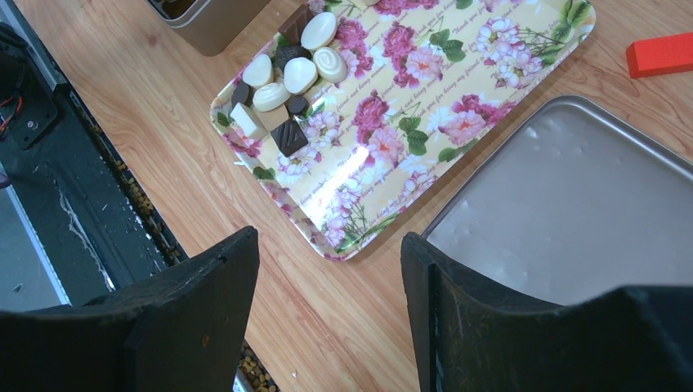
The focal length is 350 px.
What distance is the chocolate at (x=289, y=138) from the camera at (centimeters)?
~32.0 cm

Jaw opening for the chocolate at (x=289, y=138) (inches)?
~1.0 in

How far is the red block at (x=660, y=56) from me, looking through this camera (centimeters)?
~25.7 cm

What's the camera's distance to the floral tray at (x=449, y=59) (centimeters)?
~30.7 cm

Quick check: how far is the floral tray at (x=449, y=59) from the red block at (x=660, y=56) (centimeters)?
~15.1 cm

